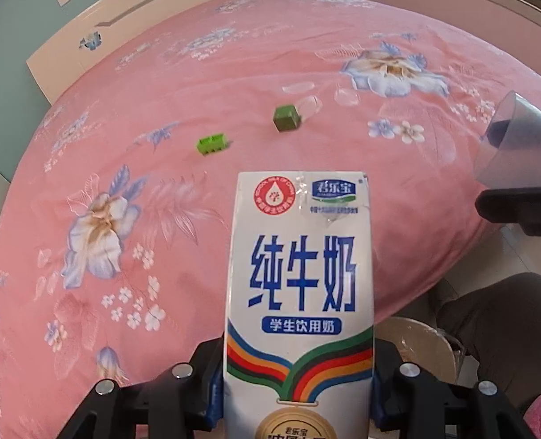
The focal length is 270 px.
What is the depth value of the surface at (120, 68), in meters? The surface at (120, 68) sits 1.041 m from the camera.
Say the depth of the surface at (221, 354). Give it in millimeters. In this image, the depth of the surface at (221, 354) is roughly 84 mm.
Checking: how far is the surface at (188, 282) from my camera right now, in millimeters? The camera is separated from the surface at (188, 282) by 292 mm.
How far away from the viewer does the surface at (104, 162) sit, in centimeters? Seen from the camera, the surface at (104, 162) lies at a depth of 50.5 cm.
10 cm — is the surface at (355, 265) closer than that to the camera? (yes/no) yes
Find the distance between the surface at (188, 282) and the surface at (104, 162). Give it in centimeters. The Euclidean distance from the surface at (188, 282) to the surface at (104, 162) measures 39.6 cm.
